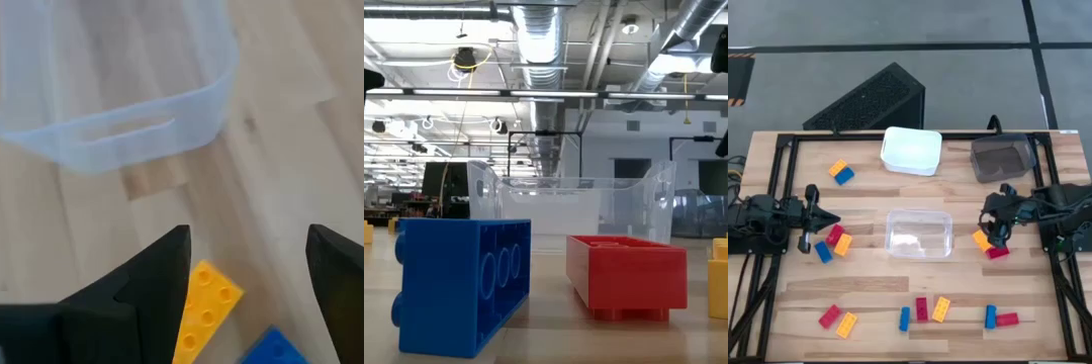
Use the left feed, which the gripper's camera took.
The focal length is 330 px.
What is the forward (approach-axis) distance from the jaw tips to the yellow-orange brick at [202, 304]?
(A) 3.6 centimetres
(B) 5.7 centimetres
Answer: B
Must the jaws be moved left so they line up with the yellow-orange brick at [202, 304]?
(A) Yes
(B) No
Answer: A
